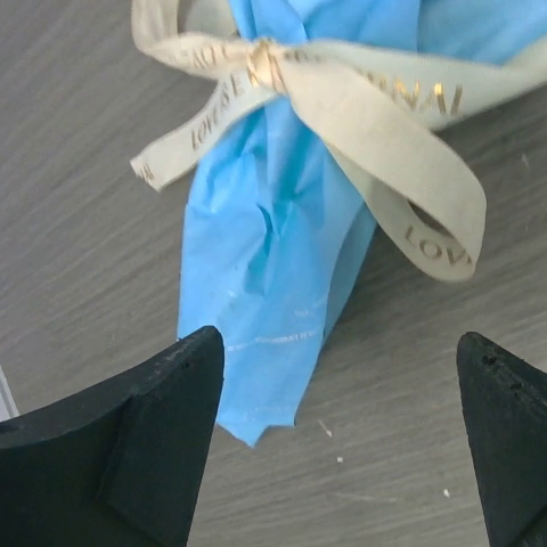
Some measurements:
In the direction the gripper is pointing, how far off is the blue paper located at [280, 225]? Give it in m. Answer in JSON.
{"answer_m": 0.08}

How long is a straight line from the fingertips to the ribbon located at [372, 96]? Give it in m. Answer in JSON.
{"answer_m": 0.08}

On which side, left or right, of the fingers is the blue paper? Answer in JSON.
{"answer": "left"}

